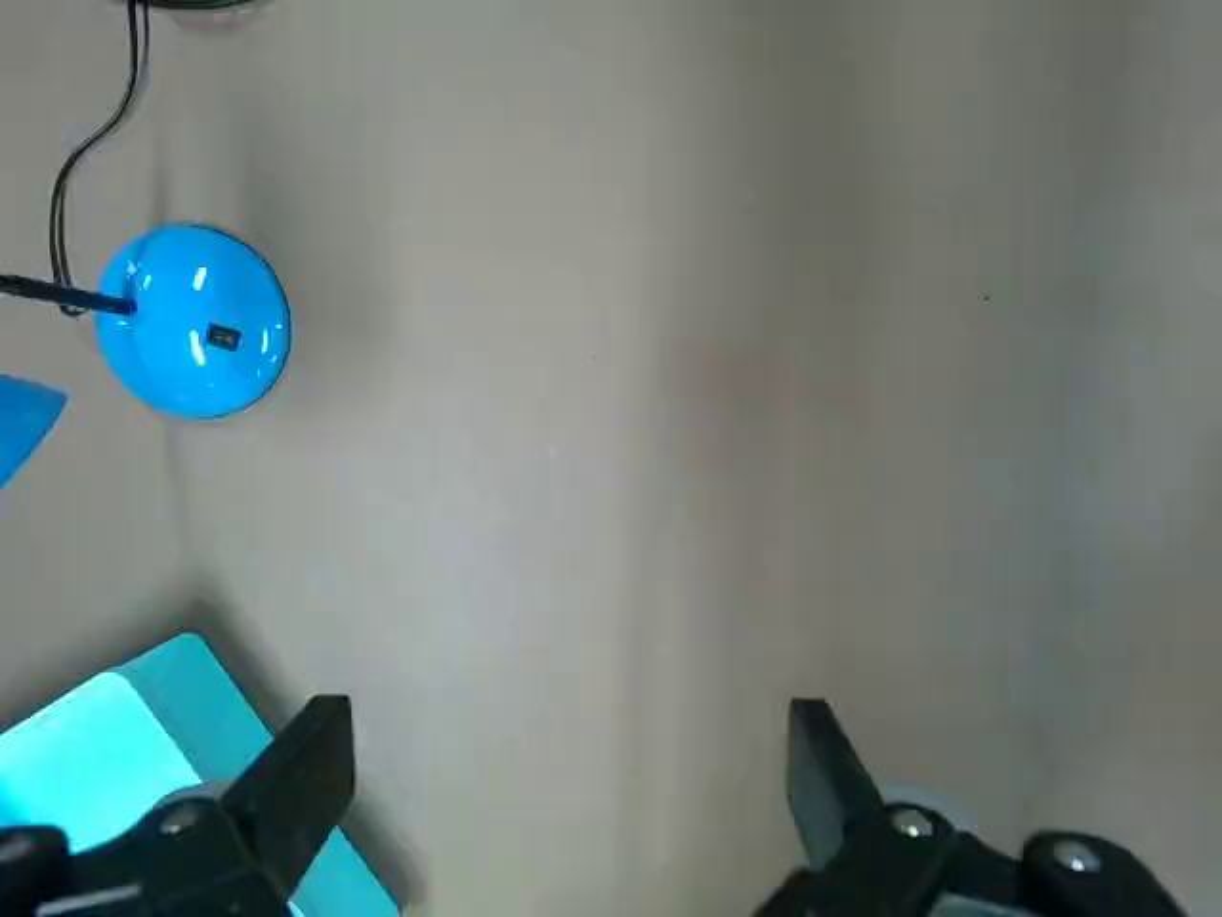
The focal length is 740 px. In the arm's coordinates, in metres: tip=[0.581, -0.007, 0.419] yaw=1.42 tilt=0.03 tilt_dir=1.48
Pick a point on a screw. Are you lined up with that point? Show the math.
Screw: at (1072, 851)
Going straight down, the gripper lands at: (594, 466)
Error right in the image ≈ 0.063 m
Error up in the image ≈ 0.013 m, ignoring height (the point only appears below the landing spot because of the viewpoint)
Image right, in the arm's axes = (cos(yaw), sin(yaw)) = (cos(1.42), sin(1.42)) = (0.150, 0.989)
Image up, in the arm's axes = (-sin(yaw), cos(yaw)) = (-0.989, 0.150)
Move = error right × image right + error up × image up = 0.063 × (0.150, 0.989) + 0.013 × (-0.989, 0.150) = (-0.003, 0.064) m
New position = tip + move = (0.581, -0.007) + (-0.003, 0.064) = (0.578, 0.057) m
Distance to move = √((-0.003)² + 0.064²) = 0.064 m
Lined up (within 0.02 m)? 0.064 ≥ 0.02, so no
